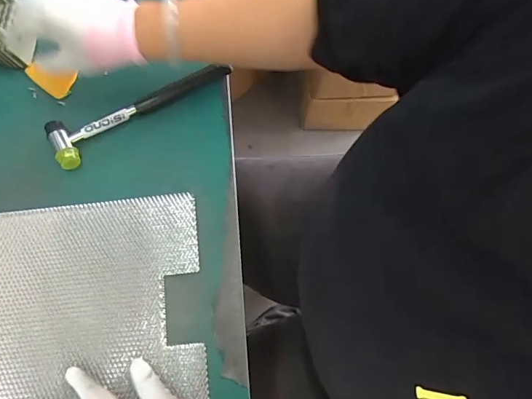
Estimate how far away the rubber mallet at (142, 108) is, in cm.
51.5
